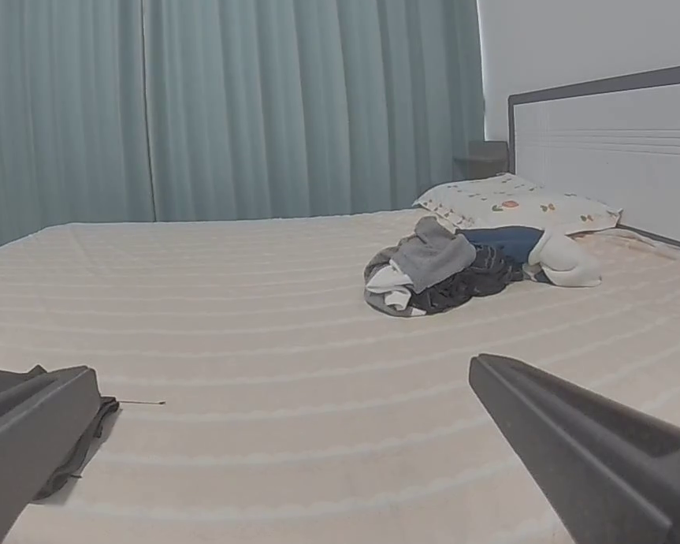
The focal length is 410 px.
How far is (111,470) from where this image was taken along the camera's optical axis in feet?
1.267

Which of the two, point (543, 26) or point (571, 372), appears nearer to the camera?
point (571, 372)

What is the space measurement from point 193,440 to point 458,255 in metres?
0.556

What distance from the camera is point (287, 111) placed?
1.824m

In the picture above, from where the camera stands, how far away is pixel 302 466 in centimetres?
42.6

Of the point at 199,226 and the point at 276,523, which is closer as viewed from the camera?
the point at 276,523

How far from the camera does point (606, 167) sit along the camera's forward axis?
1147 millimetres

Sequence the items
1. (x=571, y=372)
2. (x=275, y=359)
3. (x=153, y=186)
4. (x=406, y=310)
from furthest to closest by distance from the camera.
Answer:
(x=153, y=186) → (x=406, y=310) → (x=275, y=359) → (x=571, y=372)

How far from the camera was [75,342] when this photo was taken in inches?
24.74

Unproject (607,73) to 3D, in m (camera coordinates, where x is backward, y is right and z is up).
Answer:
(-1.063, 0.852, 0.549)

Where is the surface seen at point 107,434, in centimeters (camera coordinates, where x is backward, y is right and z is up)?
(-43.9, -26.4, -20.6)

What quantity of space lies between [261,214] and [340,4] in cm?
110.4

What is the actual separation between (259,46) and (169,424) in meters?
1.756

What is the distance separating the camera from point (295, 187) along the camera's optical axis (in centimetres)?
194.7

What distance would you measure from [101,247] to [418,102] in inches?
61.26

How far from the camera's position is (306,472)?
0.417 m

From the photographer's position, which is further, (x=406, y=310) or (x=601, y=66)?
(x=601, y=66)

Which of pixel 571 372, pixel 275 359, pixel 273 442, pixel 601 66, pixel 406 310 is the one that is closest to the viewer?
pixel 273 442

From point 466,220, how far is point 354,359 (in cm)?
81.9

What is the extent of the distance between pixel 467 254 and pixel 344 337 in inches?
11.61

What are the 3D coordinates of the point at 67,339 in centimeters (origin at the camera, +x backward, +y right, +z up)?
(-63.2, -46.6, -14.1)

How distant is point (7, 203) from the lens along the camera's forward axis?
1793 mm

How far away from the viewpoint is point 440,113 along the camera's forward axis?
1910 millimetres
